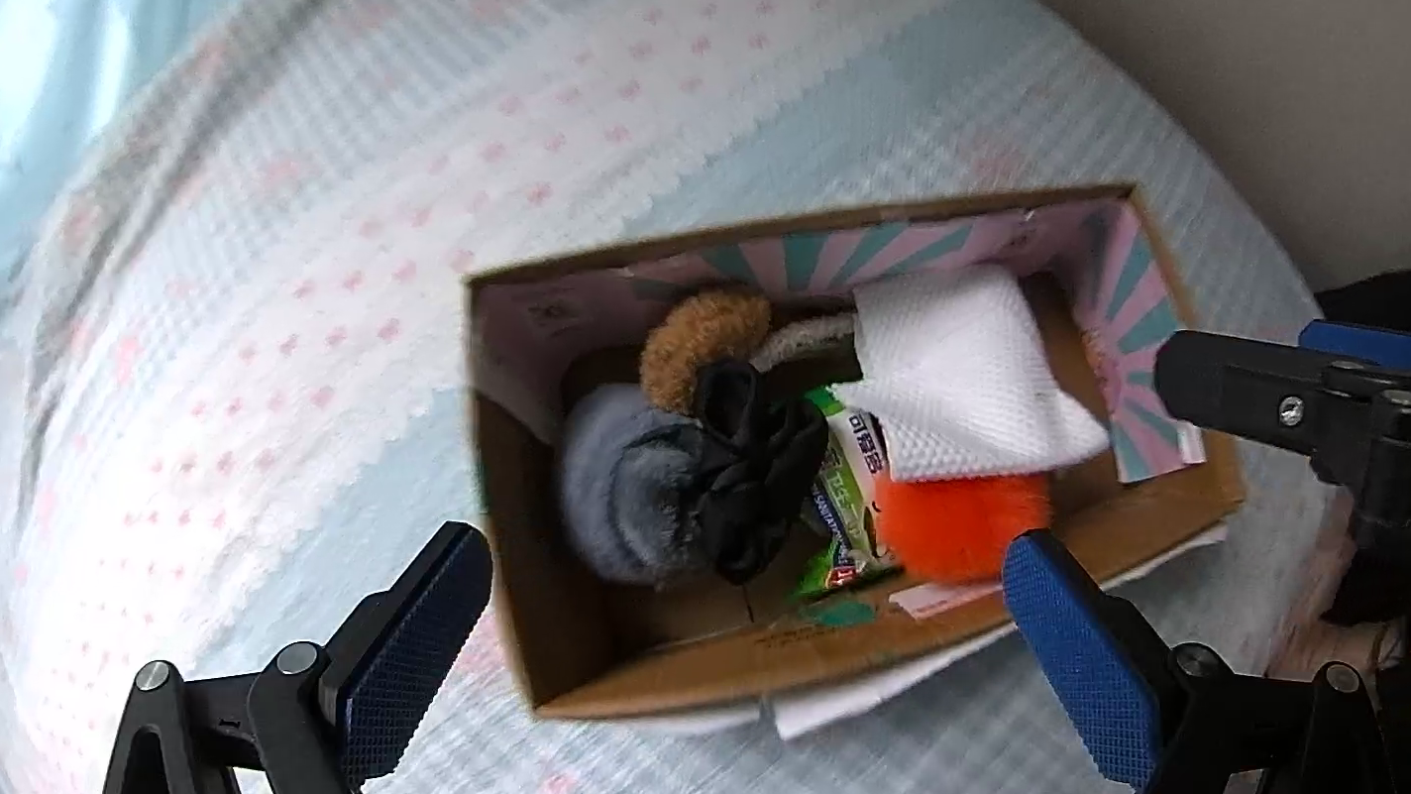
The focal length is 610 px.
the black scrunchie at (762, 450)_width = 4.7 cm
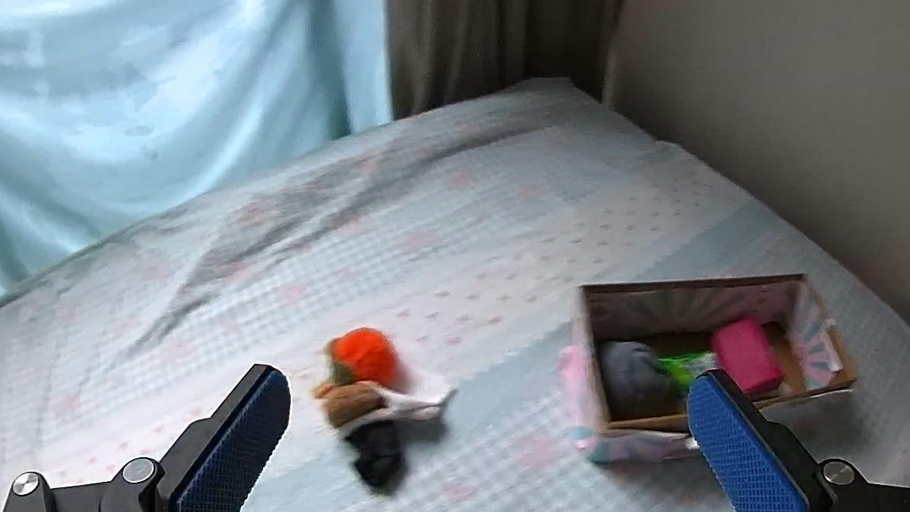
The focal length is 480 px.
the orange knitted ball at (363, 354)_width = 7.9 cm
